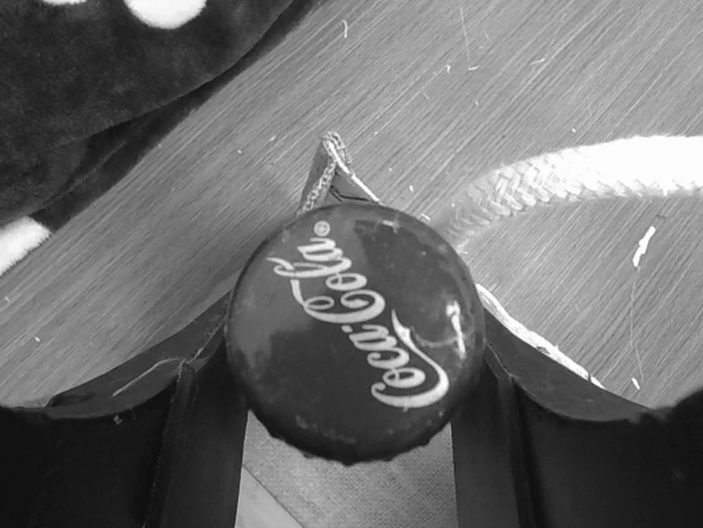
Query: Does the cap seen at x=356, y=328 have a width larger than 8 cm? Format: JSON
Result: {"answer": false}
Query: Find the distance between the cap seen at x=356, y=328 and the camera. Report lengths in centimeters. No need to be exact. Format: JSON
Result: {"answer_cm": 9}
